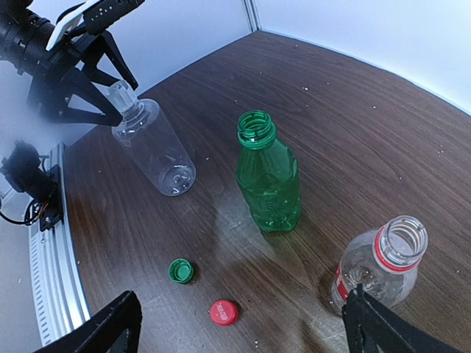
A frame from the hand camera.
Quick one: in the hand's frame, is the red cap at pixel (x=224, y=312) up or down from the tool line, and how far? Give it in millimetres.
The up/down move of the end effector in its own frame that lines it up with the red cap at pixel (x=224, y=312) is 145 mm down.
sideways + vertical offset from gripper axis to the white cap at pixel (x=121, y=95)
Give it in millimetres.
It's 134 mm to the left and 68 mm up in the gripper's frame.
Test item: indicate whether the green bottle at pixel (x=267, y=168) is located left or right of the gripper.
From what I can see, right.
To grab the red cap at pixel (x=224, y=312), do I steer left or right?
Left!
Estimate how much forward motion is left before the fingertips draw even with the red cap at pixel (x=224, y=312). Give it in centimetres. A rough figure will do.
Around 10 cm forward.
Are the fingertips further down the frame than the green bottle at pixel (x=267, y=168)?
Yes.
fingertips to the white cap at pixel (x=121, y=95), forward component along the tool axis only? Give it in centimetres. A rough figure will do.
Around 20 cm forward.
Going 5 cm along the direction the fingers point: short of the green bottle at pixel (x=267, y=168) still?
Yes
